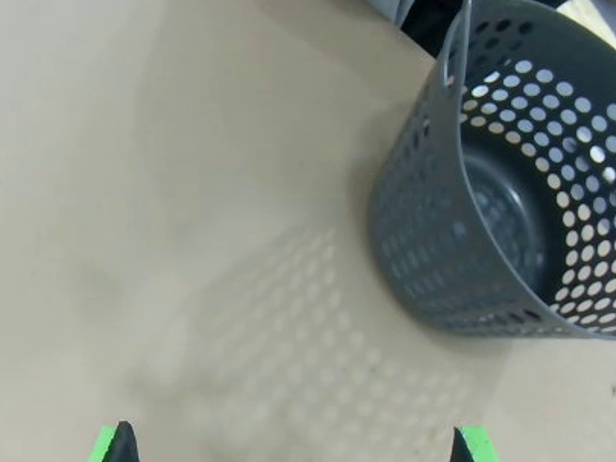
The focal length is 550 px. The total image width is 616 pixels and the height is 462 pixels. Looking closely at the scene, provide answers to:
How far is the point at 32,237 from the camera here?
41.3 centimetres

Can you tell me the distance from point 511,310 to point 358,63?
32.1cm

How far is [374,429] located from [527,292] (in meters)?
0.211

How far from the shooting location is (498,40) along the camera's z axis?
38.0 cm

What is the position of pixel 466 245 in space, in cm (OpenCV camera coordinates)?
(9.3, 0.7, 31.5)

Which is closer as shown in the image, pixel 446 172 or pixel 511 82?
pixel 446 172

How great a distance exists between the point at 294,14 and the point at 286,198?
209 mm

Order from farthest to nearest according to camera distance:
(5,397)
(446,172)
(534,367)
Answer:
(534,367)
(5,397)
(446,172)

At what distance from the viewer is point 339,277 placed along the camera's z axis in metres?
0.468

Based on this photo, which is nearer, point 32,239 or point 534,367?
point 32,239

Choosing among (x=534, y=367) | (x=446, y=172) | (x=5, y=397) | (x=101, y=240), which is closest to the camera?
(x=446, y=172)

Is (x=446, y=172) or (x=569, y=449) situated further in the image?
(x=569, y=449)

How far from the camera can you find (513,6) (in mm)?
346

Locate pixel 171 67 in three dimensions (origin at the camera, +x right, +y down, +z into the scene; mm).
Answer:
(-127, -155, 491)

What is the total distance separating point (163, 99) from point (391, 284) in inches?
10.32

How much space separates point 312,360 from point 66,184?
0.255 m

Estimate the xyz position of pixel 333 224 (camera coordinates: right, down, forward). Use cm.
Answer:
(2.3, -0.6, 48.1)

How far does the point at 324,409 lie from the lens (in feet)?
1.413

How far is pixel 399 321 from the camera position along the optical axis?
0.469m

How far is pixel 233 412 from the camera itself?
0.412 m

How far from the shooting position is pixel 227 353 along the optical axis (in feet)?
1.395

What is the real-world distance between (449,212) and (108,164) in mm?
289

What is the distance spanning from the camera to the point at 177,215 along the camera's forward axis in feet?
1.474
